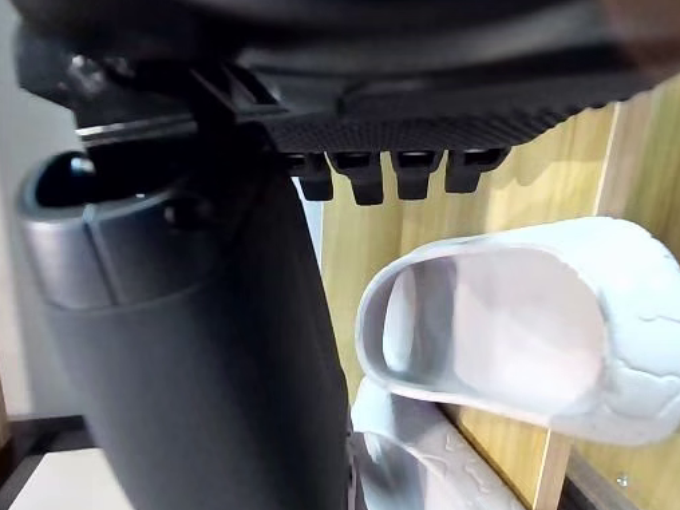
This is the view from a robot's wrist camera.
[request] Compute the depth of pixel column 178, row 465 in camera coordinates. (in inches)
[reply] 2.5 inches
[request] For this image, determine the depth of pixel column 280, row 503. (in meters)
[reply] 0.067 meters
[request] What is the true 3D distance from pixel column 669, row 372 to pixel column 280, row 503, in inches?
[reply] 4.6 inches
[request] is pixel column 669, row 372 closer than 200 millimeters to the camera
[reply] yes
